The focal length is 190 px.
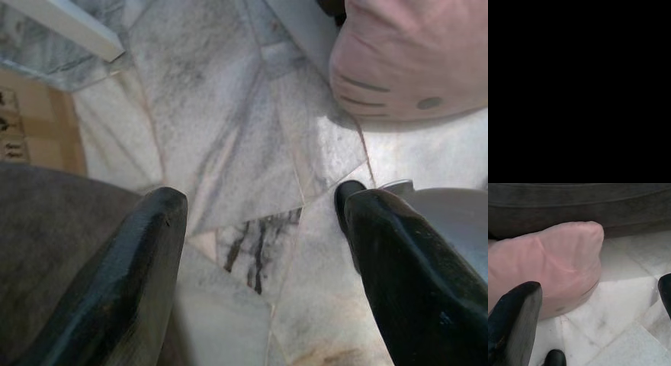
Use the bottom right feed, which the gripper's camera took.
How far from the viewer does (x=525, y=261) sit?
0.408 metres

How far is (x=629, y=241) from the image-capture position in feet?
2.447

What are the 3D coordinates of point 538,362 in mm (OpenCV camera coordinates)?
(-136, 291, 612)

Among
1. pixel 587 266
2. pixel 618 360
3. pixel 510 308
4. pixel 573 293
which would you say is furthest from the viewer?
pixel 618 360

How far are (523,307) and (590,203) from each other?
1.246 feet

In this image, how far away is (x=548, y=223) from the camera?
1.407 feet

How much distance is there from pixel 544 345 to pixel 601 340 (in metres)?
0.195

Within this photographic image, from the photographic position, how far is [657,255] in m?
0.752

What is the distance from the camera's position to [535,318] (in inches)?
3.63

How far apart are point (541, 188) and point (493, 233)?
6.54 inches

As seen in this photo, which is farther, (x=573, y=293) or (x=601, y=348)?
(x=601, y=348)

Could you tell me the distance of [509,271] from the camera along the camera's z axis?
41.0cm

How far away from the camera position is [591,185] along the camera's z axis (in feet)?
1.194

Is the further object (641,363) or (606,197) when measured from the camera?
(641,363)

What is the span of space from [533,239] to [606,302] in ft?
1.254

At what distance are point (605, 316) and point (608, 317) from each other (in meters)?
0.012

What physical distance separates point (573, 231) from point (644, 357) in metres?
0.499

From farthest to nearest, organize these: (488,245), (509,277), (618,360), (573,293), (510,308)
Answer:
(618,360) > (573,293) > (509,277) > (488,245) > (510,308)

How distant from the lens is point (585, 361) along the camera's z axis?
623 mm

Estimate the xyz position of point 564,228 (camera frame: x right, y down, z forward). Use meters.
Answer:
(-0.031, -0.095, 0.392)

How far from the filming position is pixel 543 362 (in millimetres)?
613

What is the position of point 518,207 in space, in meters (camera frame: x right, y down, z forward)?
(-0.119, -0.132, 0.364)

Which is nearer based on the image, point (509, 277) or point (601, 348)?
point (509, 277)
